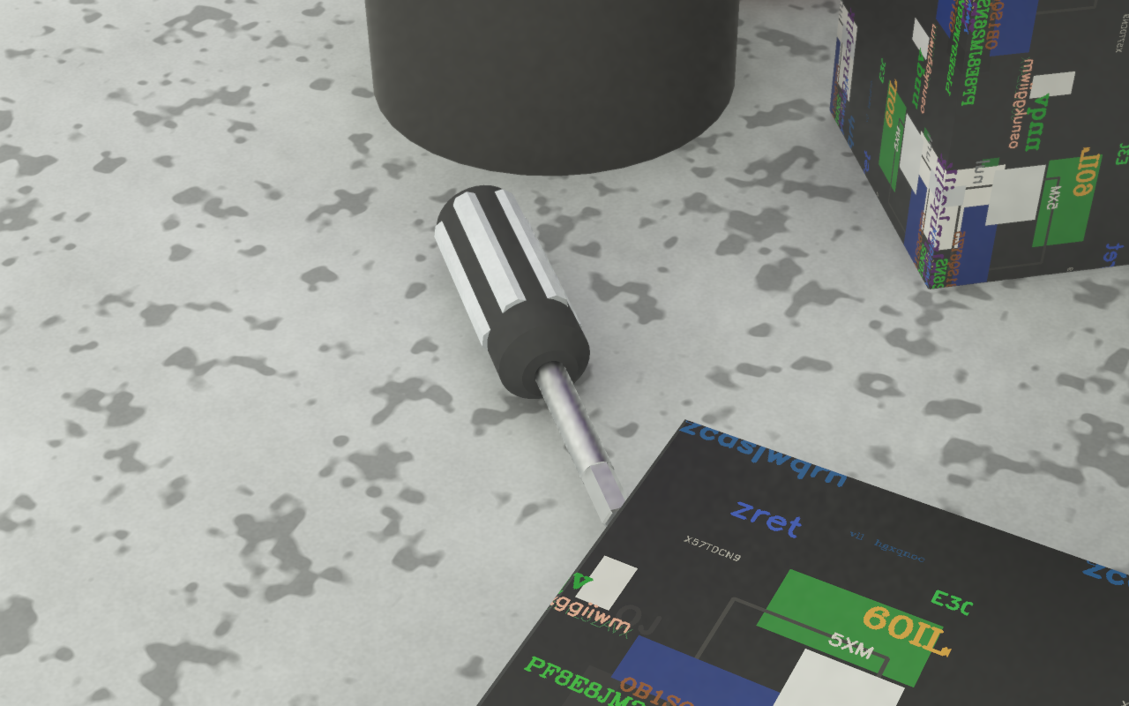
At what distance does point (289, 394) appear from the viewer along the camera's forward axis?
28.4cm

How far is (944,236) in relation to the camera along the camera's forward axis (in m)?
0.295

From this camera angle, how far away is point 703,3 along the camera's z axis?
32.2cm

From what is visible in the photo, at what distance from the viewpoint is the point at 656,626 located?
208 millimetres

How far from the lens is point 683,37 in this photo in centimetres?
32.3

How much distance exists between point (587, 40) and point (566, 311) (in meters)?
0.062

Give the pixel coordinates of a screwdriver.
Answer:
(526,322)

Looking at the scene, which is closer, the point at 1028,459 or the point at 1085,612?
the point at 1085,612

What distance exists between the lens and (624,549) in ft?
0.714

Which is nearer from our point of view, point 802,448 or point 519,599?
point 519,599

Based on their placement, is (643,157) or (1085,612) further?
(643,157)

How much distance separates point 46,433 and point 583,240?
101 millimetres

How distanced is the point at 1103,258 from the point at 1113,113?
3.1 cm

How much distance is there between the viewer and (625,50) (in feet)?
1.039

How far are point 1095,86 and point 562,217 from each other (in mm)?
98

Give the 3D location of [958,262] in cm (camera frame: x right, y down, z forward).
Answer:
(6.9, -1.6, 29.9)

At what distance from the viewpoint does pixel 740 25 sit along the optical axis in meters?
0.375

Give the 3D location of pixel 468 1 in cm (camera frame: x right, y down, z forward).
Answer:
(-1.7, -6.4, 31.1)
